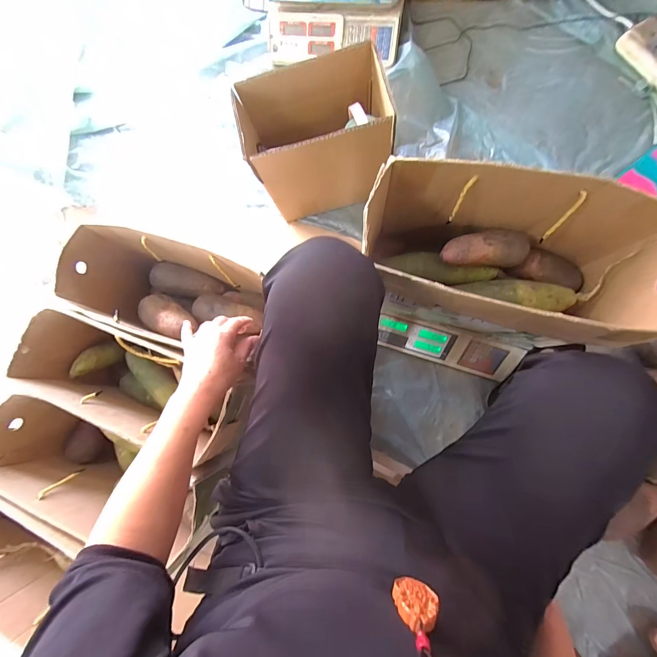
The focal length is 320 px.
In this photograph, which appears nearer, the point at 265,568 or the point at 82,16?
the point at 265,568

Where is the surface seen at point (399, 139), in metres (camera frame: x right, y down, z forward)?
(0.174, -0.463, 0.786)

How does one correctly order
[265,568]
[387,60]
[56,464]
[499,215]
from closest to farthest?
[265,568] → [499,215] → [56,464] → [387,60]

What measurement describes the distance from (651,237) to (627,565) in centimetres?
66.0

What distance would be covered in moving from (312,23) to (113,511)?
1060 mm

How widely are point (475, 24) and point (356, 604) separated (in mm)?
1172

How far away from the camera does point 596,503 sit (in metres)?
0.285

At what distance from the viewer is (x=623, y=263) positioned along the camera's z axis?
0.451 meters

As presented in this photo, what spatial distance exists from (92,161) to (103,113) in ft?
0.457

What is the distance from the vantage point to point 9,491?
50.8 centimetres

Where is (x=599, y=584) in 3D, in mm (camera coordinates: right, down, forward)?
(549, 518, 648)

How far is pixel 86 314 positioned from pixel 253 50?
2.681ft

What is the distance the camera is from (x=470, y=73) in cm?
80.5

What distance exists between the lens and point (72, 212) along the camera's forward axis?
2.869 ft

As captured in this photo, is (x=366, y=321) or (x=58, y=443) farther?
(x=58, y=443)

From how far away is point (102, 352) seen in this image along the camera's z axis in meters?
0.648

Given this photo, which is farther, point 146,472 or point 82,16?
point 82,16

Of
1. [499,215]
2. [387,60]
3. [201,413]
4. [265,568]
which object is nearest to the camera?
[265,568]

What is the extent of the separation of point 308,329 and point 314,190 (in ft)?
1.489

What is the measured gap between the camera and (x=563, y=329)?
380mm

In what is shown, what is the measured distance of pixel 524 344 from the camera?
2.030 feet

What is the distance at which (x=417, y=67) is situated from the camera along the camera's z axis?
75.3 centimetres

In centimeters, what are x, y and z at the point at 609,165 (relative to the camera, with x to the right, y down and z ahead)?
(64.7, -37.7, 73.8)
